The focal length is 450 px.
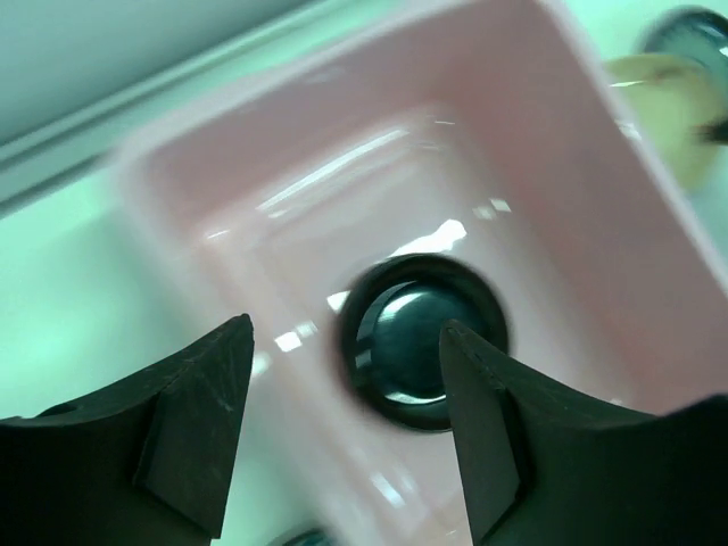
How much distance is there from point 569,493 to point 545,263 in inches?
15.83

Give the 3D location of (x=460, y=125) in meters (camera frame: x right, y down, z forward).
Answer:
(0.087, -0.140, 0.420)

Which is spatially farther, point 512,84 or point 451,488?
point 451,488

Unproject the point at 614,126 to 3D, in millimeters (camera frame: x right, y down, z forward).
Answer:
(172, -103, 309)

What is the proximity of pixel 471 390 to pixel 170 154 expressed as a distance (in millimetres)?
211

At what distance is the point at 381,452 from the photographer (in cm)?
37.8

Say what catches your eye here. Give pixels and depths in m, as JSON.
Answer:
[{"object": "black plate", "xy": [415, 354], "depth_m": 0.380}]

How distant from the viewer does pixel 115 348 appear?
0.348 metres

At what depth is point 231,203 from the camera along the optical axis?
35.8 centimetres

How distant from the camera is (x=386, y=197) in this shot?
40.7 centimetres

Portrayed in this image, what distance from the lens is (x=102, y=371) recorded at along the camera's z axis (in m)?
0.344

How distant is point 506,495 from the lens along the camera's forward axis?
0.082 m

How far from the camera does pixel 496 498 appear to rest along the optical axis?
0.088 meters

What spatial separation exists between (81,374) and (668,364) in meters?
0.488

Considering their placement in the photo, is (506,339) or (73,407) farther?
(506,339)

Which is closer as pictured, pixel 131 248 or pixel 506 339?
pixel 131 248

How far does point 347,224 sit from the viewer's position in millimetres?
396

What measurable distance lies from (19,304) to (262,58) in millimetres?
284
